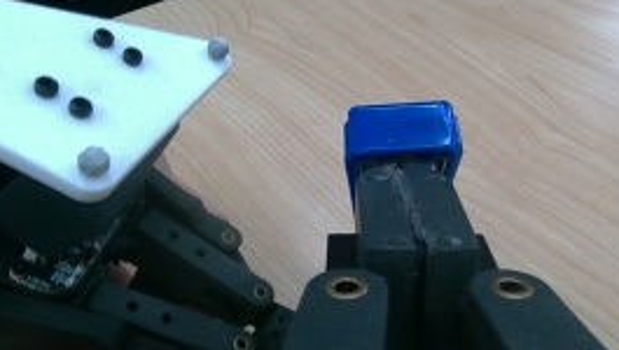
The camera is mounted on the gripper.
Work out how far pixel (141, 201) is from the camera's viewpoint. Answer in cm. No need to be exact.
16 centimetres
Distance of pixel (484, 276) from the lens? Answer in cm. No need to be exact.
7 centimetres
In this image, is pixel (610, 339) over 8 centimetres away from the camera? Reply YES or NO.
YES
